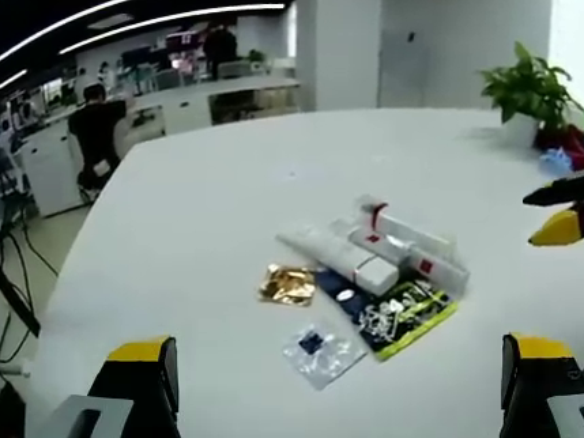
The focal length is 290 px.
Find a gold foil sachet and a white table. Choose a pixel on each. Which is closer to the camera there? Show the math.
Gold foil sachet: at (289, 284), depth ≈ 33.9 cm
White table: at (210, 210), depth ≈ 48.2 cm
Depths: 33.9 < 48.2
Closer: gold foil sachet
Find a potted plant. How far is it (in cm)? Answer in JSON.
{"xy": [532, 94], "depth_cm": 70.4}
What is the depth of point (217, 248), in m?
0.394
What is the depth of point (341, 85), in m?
2.742
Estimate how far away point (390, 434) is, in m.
0.188
